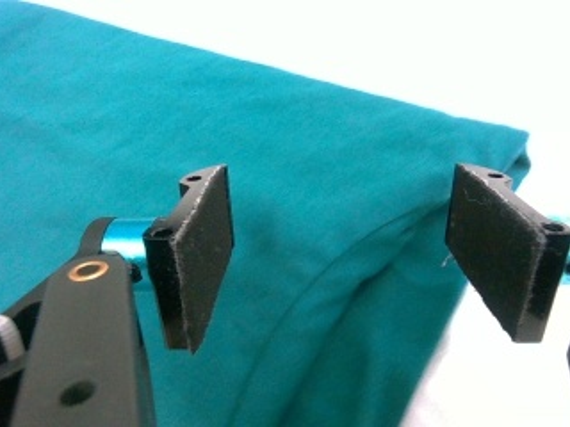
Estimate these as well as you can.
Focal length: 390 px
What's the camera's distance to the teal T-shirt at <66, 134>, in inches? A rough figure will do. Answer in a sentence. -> The distance between the lens and the teal T-shirt at <66, 134> is 8 inches.
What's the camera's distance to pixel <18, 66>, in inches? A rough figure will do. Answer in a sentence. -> The distance between the lens and pixel <18, 66> is 9 inches.
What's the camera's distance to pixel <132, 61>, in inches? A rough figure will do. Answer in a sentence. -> The distance between the lens and pixel <132, 61> is 8 inches.
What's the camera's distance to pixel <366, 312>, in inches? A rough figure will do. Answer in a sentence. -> The distance between the lens and pixel <366, 312> is 5 inches.
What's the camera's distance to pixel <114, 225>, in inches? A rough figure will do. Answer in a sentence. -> The distance between the lens and pixel <114, 225> is 3 inches.
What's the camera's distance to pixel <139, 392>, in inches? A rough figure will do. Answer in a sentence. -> The distance between the lens and pixel <139, 392> is 2 inches.
